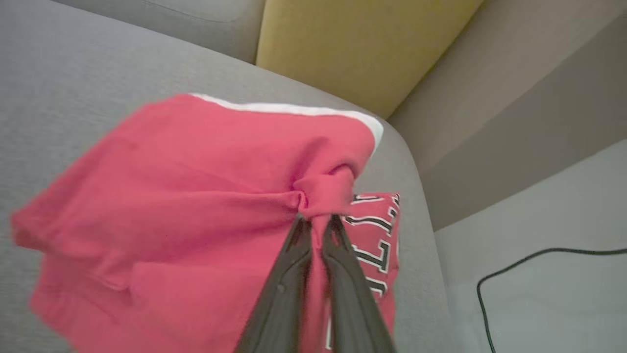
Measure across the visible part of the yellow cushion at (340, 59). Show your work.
True size ≈ 32.4 cm
Edges: (256, 59), (437, 59)
Size in pixels = 437 − 256 = 181 px
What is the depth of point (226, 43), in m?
0.457
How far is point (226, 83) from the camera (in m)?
0.316
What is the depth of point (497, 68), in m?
0.337
